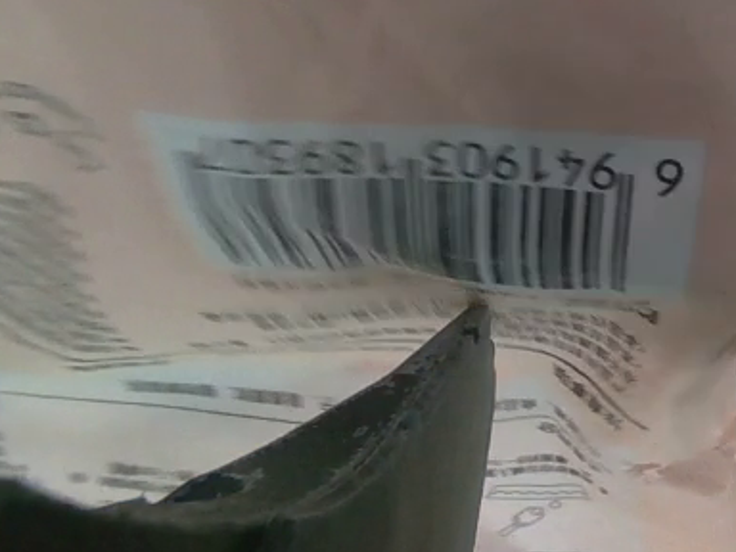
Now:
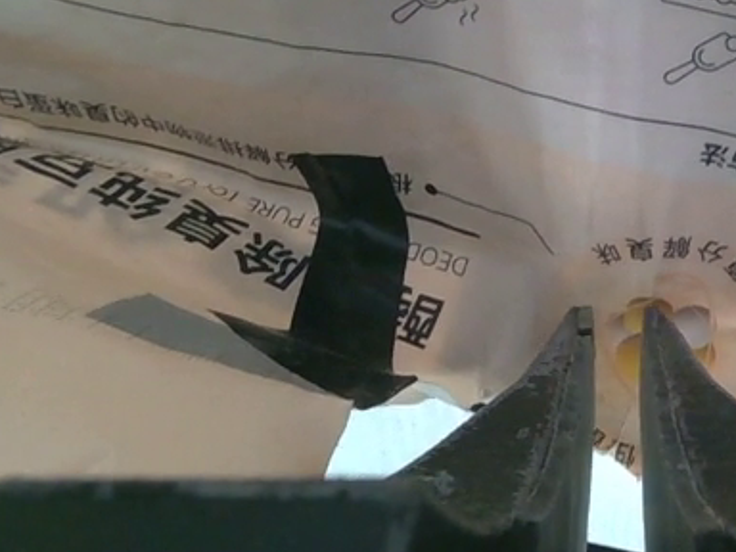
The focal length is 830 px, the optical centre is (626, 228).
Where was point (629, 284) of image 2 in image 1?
out of view
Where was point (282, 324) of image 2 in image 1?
out of view
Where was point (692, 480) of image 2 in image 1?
on the gripper
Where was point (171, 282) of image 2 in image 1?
out of view
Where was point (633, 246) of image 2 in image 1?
out of view
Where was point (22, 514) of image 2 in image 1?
on the gripper
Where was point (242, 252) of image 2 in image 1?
out of view
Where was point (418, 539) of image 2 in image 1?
on the gripper
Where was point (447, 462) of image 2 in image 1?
on the gripper
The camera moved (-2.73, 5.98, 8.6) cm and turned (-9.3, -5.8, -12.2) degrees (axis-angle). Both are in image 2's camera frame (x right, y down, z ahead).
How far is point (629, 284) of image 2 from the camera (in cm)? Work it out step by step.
In image 1: out of view, so can't triangulate
Depth ≈ 15.1 cm
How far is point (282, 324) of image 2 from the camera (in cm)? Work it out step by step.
In image 1: out of view, so can't triangulate
Depth ≈ 14.8 cm
